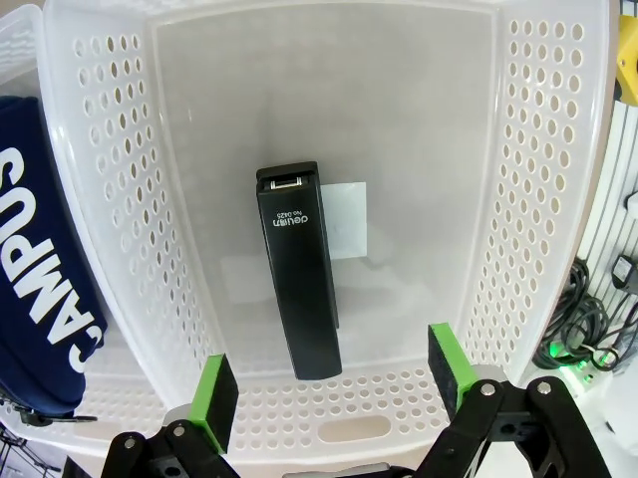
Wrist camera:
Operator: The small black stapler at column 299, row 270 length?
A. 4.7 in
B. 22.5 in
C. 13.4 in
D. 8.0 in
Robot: A. 4.7 in
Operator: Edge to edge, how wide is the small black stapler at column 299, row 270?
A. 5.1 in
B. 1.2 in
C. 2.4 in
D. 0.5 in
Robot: B. 1.2 in
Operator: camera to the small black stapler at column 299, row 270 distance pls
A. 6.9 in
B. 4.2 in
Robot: A. 6.9 in
